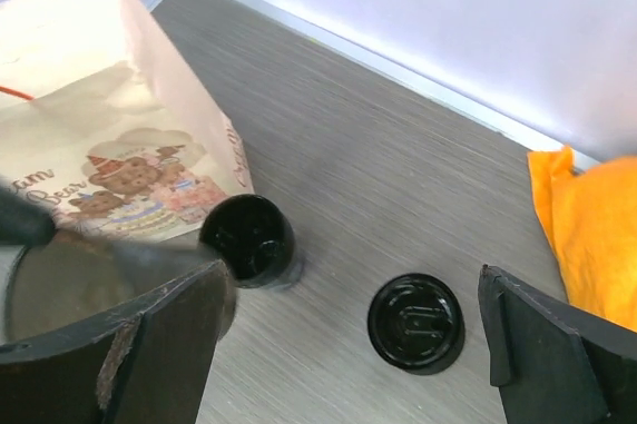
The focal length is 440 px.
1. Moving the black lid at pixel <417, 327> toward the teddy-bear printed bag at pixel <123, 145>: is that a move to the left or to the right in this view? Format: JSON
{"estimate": "left"}
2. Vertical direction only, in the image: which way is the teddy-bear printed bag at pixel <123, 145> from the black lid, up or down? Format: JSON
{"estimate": "up"}
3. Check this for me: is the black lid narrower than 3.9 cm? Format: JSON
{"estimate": false}
